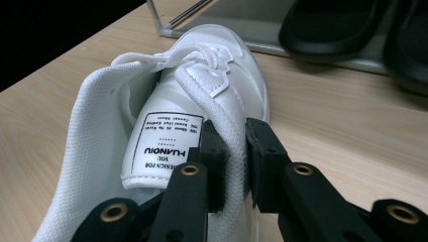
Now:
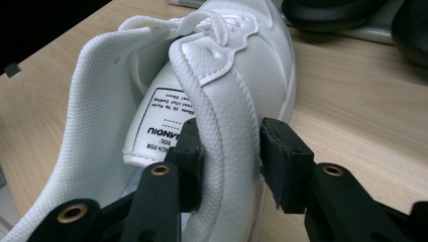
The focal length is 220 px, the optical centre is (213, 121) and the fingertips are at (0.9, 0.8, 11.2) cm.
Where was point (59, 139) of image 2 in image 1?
[50, 179]
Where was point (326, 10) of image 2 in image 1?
[322, 44]
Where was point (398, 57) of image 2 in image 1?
[391, 86]
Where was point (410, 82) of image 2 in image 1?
[406, 107]
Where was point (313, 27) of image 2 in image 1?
[311, 59]
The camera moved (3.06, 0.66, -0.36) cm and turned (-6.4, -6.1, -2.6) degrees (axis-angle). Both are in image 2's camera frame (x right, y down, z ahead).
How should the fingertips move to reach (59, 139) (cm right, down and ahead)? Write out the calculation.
Match in image 1: (50, 179)
Lens distortion: small
Corrected for the turn = (50, 179) rotated by (6.4, 6.1, 2.6) degrees = (85, 144)
Disparity in x = 85 − 59 = 26 px
Pixels from centre = 85 − 213 = -128 px
Depth = (focal length × move right − pixels from centre × move ahead) / disparity = (220 × 3.06 − (-128) × (-0.36)) / 26 = (673.2 − 46.08) / 26 = 627.12 / 26 = 24.1 cm
Right of the camera ≈ -17.1 cm
Down from the camera ≈ 2.0 cm
From the fingertips = (right, down, depth) − fingertips = (-17.1, 2.0, 24.1) − (0.9, 0.8, 11.2) = (-18.0, 1.2, 12.9) cm
Would the fingertips close on that exact spot? no
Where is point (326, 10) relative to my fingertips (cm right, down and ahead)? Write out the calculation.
Match in image 1: (322, 44)
Lens distortion: small
Corrected for the turn = (322, 44) rotated by (6.4, 6.1, 2.6) degrees = (364, 15)
Disparity in x = 364 − 326 = 38 px
Pixels from centre = 364 − 213 = 151 px
Depth = (focal length × move right − pixels from centre × move ahead) / disparity = (220 × 3.06 − 151 × (-0.36)) / 38 = (673.2 − (-54.36)) / 38 = 727.56 / 38 = 19.1 cm
Right of the camera ≈ 10.0 cm
Down from the camera ≈ -9.8 cm
From the fingertips = (right, down, depth) − fingertips = (10.0, -9.8, 19.1) − (0.9, 0.8, 11.2) = (9.1, -10.6, 7.9) cm
Would the fingertips close on that exact spot? no
